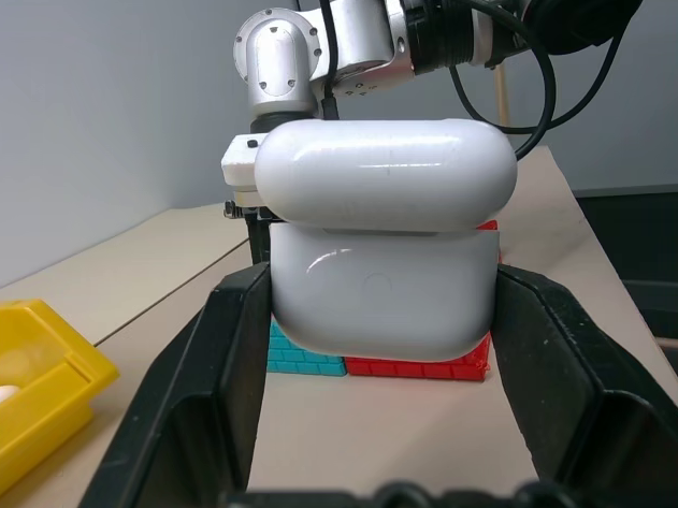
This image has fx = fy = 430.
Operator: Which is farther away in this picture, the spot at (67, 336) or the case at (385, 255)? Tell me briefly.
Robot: The spot at (67, 336) is deeper.
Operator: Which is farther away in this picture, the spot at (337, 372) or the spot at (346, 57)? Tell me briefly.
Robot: The spot at (346, 57) is deeper.
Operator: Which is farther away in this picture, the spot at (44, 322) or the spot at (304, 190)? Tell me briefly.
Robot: The spot at (44, 322) is deeper.
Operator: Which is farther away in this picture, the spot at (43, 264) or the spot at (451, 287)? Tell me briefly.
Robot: The spot at (43, 264) is deeper.
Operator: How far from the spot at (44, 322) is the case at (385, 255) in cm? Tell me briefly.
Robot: Best guess: 21.5 cm.
